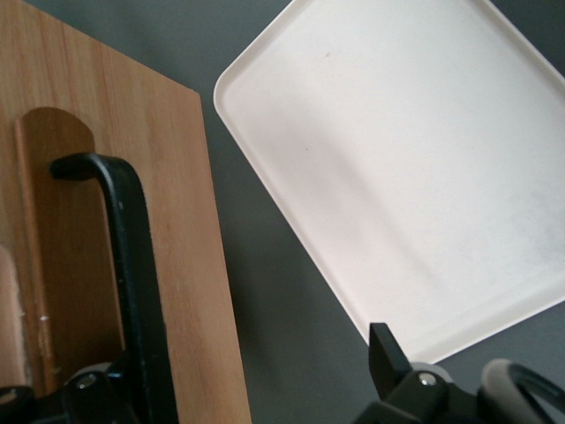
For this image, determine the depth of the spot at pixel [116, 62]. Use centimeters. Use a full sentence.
The spot at pixel [116, 62] lies at roughly 20.2 centimeters from the camera.
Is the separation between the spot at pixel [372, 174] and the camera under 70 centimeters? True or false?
true
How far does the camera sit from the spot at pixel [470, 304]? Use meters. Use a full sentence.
The estimated depth of the spot at pixel [470, 304] from the camera is 0.314 meters.
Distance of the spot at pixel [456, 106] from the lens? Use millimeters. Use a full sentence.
From the viewpoint of this photo, the spot at pixel [456, 106] is 315 millimeters away.
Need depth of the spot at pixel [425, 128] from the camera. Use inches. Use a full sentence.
The spot at pixel [425, 128] is at a depth of 12.8 inches.
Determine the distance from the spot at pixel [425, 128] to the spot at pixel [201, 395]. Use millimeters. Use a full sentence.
The straight-line distance between the spot at pixel [425, 128] and the spot at pixel [201, 395] is 291 millimeters.
